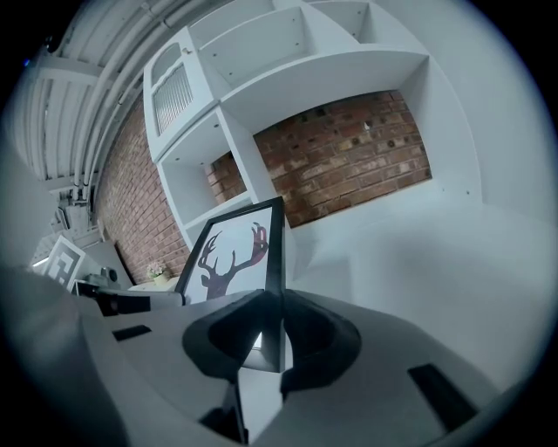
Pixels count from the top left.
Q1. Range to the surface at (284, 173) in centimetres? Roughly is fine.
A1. 56

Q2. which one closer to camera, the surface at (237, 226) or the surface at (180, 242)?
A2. surface at (237, 226)

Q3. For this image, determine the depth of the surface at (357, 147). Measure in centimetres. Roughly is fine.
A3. 47

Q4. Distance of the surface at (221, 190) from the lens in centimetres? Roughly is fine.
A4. 64

